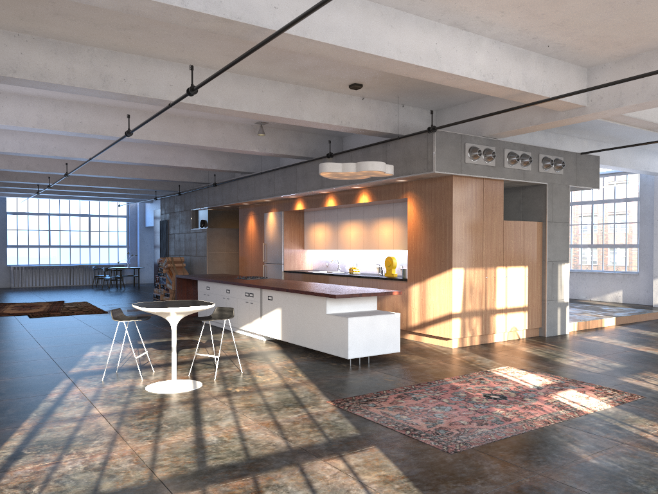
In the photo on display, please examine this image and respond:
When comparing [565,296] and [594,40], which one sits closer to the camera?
[594,40]

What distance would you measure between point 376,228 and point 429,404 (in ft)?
19.7

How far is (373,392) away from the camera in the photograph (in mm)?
6259

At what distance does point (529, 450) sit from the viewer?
4.46 meters

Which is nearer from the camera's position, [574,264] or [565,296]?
[565,296]

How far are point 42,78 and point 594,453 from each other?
6.77 meters

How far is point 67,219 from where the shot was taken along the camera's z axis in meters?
23.8

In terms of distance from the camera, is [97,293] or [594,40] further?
[97,293]

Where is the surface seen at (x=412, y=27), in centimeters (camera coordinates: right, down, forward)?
(61, -237, 582)

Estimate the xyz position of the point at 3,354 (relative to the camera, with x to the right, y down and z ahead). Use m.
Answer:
(-5.18, 1.41, 8.44)

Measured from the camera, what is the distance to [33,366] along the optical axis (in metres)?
7.57

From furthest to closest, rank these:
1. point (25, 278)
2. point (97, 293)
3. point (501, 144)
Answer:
1. point (25, 278)
2. point (97, 293)
3. point (501, 144)

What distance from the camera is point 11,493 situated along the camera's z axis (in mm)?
3685

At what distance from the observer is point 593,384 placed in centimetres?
651

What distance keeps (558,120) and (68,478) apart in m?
7.17

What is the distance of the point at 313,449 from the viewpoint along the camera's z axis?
4482 millimetres

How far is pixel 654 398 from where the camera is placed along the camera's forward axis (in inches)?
236

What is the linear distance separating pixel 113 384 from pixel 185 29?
4089 mm

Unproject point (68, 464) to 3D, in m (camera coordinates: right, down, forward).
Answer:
(-2.08, 1.50, 4.16)

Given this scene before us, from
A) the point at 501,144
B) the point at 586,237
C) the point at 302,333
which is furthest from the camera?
the point at 586,237

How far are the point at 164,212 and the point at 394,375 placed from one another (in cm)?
1445

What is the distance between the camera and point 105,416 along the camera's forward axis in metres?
5.35

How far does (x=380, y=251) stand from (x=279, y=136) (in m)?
3.08
